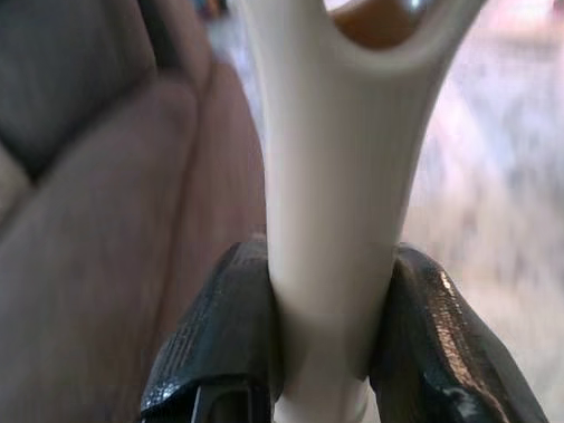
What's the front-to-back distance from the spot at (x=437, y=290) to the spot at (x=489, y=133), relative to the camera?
100.1 cm
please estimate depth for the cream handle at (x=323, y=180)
6.1 cm
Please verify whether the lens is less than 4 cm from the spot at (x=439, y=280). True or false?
false
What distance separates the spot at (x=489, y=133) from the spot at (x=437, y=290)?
112.2 cm
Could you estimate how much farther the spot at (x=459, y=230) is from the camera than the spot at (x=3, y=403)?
59.7 cm
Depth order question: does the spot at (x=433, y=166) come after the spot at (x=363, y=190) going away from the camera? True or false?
true
